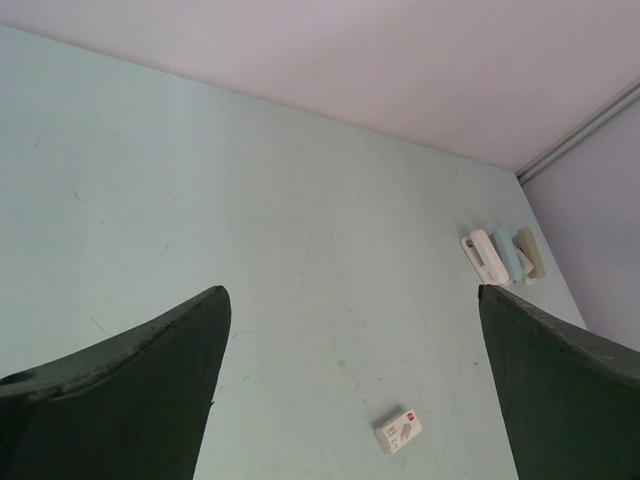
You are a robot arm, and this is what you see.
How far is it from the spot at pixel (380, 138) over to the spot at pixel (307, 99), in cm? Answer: 16.7 centimeters
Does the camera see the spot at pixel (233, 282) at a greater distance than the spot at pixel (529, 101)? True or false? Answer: false
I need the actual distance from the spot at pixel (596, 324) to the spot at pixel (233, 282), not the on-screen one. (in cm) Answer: 77.9 centimeters
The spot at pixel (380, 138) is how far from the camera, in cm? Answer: 81.8 centimeters
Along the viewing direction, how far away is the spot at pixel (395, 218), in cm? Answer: 72.1 centimeters
